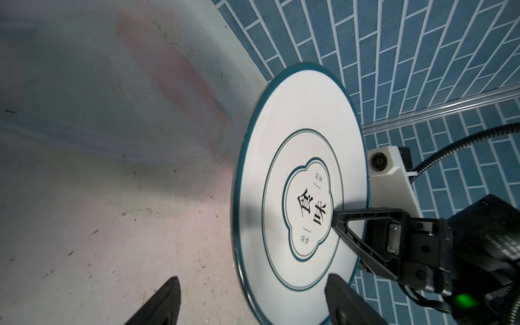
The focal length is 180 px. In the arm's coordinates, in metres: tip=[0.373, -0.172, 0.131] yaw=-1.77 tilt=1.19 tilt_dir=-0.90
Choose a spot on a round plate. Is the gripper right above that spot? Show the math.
Round plate: at (300, 174)
Where the gripper would land: (251, 283)
Offset right in the picture ≈ 0.042 m
Offset up in the picture ≈ 0.065 m
Picture right, in the arm's axes = (cos(yaw), sin(yaw)) = (cos(-1.77), sin(-1.77)) = (-0.198, -0.980)
Picture up, in the arm's axes = (-sin(yaw), cos(yaw)) = (0.980, -0.198)
Move = offset right * picture right + offset up * picture up = 0.042 * (-0.198, -0.980) + 0.065 * (0.980, -0.198) = (0.055, -0.054) m
Goal = tip + move = (0.373, -0.172) + (0.055, -0.054) = (0.428, -0.226) m
Length of the move = sqrt(0.055^2 + (-0.054)^2) = 0.077 m
Lined up (within 0.02 m)? 0.077 >= 0.02, so no
